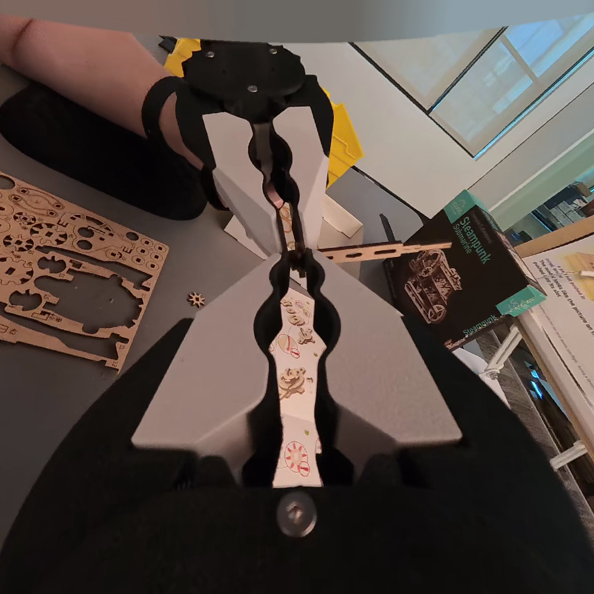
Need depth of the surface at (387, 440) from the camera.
6.5 centimeters
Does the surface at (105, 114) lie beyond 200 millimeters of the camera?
yes
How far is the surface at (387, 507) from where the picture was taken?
5.2 centimeters
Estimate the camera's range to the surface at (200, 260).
33.1 centimeters
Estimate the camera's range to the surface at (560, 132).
270.6 centimeters
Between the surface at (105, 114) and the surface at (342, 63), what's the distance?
272.6 centimeters
